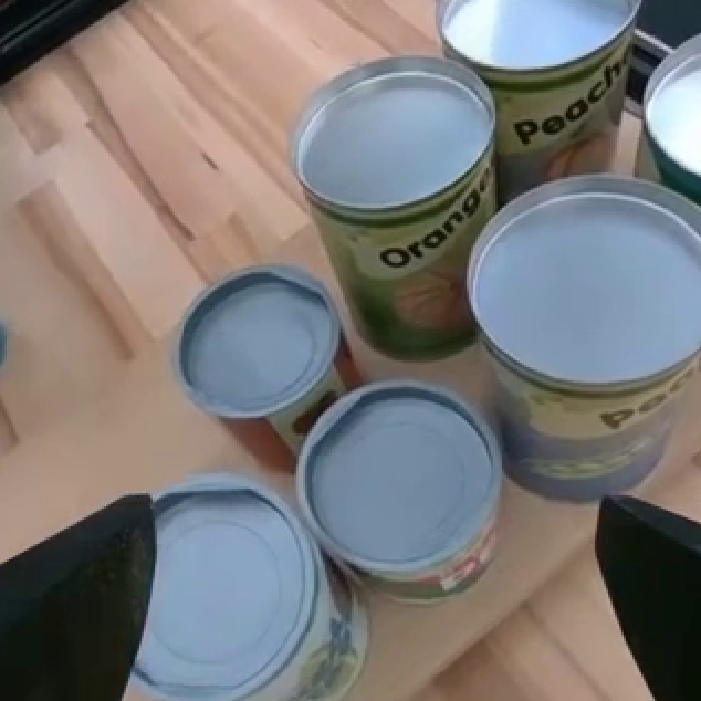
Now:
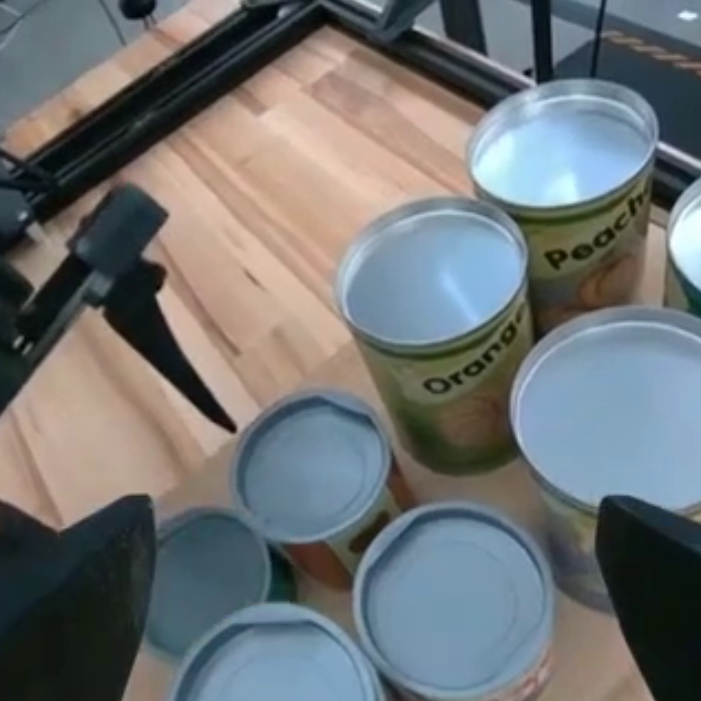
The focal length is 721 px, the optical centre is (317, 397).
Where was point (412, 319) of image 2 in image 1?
[370, 182]
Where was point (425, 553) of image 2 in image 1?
[372, 432]
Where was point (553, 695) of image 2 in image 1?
[494, 576]
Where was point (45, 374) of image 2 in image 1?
out of view
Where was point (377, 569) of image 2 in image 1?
[322, 446]
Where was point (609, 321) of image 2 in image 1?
[576, 191]
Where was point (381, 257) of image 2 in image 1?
[341, 119]
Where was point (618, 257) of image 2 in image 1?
[589, 134]
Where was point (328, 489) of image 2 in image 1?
[276, 367]
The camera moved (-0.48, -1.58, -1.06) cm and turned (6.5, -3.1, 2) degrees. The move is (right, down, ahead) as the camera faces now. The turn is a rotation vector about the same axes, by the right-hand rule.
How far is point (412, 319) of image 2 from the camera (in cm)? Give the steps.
Match in image 1: (370, 182)
Lens distortion: small
With the camera's turn undone = (370, 182) rotated by (-6.5, 3.1, -2) degrees = (402, 265)
Disparity in y = 265 - 319 = -54 px
Pixels from centre = 265 - 397 = -132 px
Depth = (focal length * move down - pixels from centre * move ahead) / disparity = (721 * (-1.58) - (-132) * (-1.06)) / (-54) = (-1139.18 - 139.92) / (-54) = -1279.1 / (-54) = 23.7 cm
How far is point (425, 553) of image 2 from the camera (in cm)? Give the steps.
Match in image 1: (372, 432)
Lens distortion: small
With the camera's turn undone = (372, 432) rotated by (-6.5, 3.1, -2) degrees = (415, 513)
Disparity in y = 513 - 553 = -40 px
Pixels from centre = 513 - 397 = 116 px
Depth = (focal length * move down - pixels from centre * move ahead) / disparity = (721 * (-1.58) - 116 * (-1.06)) / (-40) = (-1139.18 - (-122.96)) / (-40) = -1016.22 / (-40) = 25.4 cm
